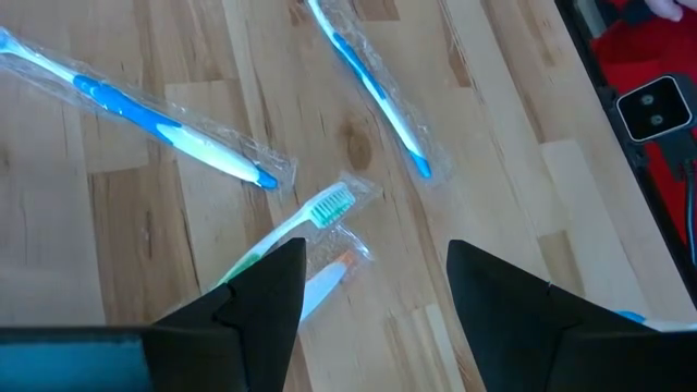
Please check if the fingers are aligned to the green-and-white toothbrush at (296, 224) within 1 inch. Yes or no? no
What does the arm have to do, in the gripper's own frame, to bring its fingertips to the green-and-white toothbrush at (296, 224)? 4.2 cm left, 2.8 cm down and 8.9 cm forward
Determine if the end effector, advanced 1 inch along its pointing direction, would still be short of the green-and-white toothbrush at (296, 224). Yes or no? yes
